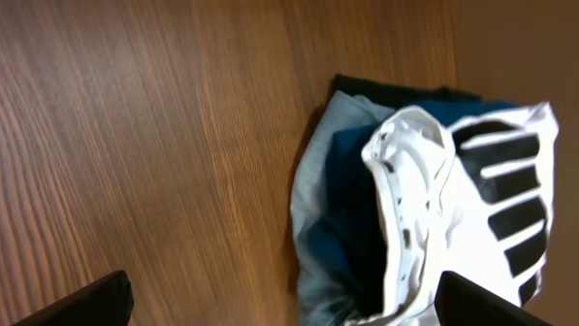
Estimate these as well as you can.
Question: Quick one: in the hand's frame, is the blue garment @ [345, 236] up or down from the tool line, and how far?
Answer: Down: 95 mm

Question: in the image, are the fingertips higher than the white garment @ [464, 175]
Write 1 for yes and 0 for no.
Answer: 0

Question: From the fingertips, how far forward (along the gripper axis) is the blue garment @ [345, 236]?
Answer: 151 mm

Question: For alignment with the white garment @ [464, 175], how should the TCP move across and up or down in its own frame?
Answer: Right: 133 mm; down: 30 mm

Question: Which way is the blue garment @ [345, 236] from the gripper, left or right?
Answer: Right

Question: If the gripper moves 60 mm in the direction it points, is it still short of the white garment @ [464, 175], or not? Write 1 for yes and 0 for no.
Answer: 1

